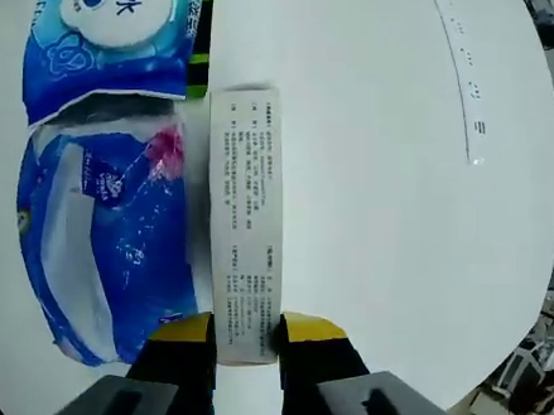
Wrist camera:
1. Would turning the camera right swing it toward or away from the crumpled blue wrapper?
Away from.
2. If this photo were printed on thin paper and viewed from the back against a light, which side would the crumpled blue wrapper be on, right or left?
Right.
